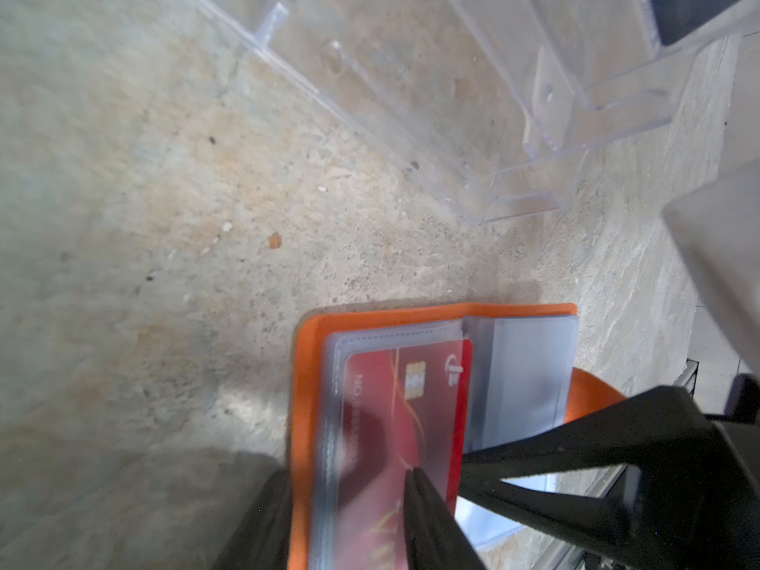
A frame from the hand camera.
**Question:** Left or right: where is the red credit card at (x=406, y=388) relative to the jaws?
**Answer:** Right.

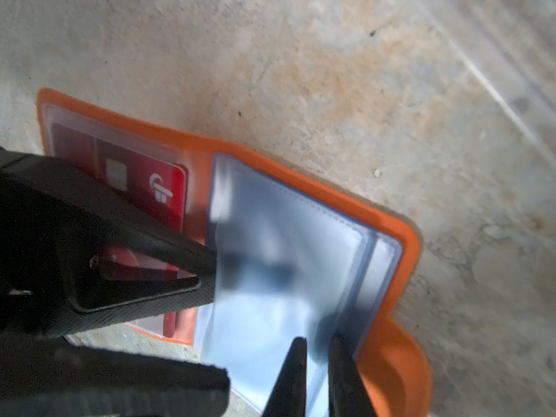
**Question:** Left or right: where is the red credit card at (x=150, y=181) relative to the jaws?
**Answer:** Left.

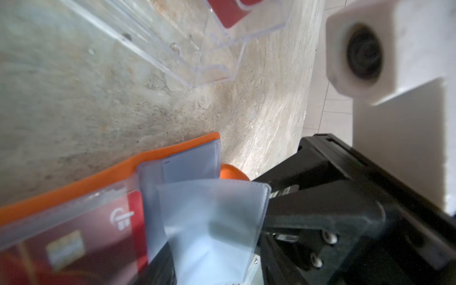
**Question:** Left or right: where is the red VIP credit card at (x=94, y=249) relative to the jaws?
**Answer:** Left.

